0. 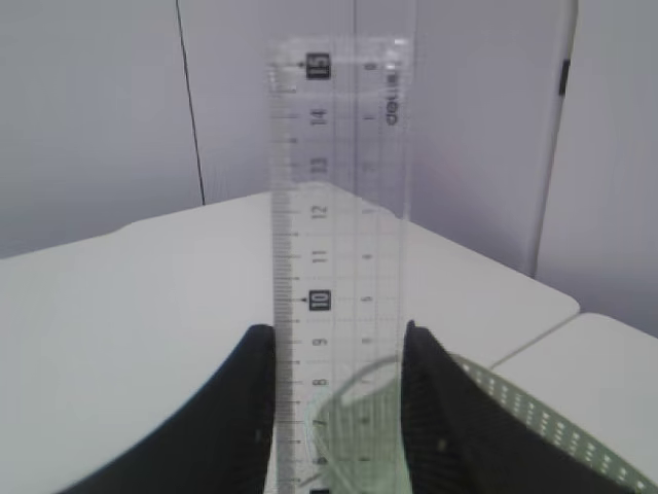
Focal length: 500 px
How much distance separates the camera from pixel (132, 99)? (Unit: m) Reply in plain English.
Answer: Roughly 0.908 metres from the viewpoint.
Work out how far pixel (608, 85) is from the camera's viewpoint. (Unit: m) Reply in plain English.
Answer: Roughly 0.611 metres.
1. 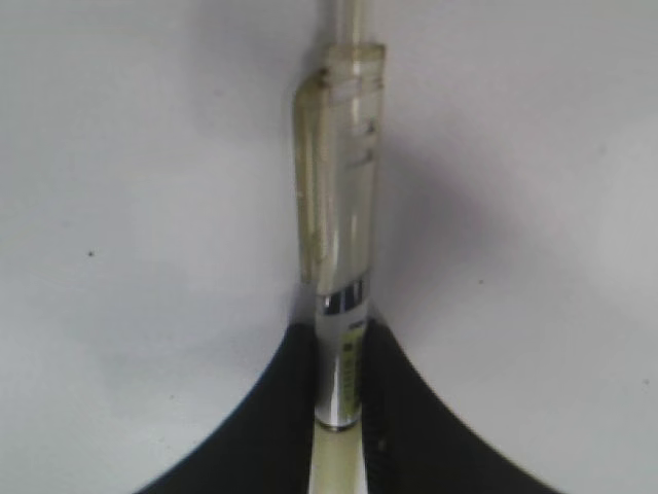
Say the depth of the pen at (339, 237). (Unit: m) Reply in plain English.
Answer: About 0.099 metres.
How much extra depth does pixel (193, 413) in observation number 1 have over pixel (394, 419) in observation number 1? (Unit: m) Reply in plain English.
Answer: I'd say 0.045 metres.
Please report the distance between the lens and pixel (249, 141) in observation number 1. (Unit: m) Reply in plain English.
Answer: Close to 0.094 metres.
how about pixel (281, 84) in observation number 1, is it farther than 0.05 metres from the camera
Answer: yes
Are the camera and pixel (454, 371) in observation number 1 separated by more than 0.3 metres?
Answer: no
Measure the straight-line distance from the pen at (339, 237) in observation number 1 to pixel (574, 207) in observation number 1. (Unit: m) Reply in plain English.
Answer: Around 0.048 metres.
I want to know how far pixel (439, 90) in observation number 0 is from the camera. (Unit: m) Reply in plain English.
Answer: 0.863 metres, roughly.
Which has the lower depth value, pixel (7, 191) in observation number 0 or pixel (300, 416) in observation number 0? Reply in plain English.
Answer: Pixel (300, 416) in observation number 0 is closer.
